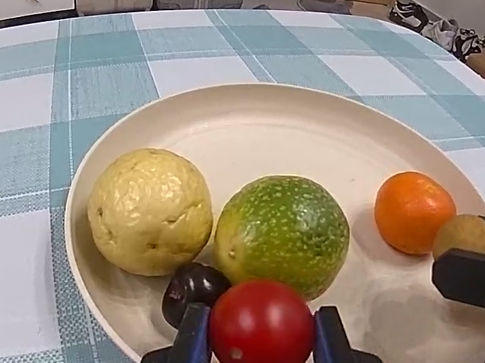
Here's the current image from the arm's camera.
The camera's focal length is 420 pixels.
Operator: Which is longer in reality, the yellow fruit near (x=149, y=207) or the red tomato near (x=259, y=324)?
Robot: The yellow fruit.
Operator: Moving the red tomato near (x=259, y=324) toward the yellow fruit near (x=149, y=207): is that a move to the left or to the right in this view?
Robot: Left.
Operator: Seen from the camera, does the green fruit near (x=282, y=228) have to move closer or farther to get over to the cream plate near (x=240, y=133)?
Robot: Farther.
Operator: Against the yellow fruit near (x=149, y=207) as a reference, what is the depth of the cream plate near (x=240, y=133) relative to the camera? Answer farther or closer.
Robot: Farther.
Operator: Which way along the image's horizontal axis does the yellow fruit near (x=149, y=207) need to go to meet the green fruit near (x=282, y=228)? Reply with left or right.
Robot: Right.
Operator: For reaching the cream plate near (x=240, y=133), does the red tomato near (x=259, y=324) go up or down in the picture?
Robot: Up.
